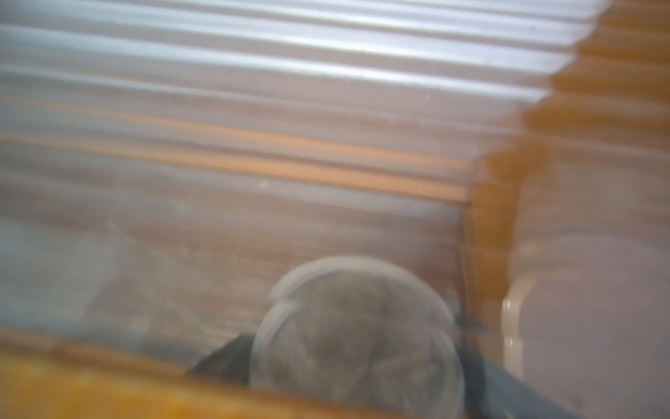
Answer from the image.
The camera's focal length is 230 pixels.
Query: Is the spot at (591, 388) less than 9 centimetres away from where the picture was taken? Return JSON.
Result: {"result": false}
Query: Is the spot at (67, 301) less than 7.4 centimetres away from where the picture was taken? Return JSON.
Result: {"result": false}
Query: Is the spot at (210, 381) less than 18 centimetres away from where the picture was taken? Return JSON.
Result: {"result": true}
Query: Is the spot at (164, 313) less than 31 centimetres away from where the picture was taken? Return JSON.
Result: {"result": true}
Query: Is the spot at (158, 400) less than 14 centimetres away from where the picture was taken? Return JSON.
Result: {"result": true}
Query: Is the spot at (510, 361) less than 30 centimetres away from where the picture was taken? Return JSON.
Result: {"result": true}
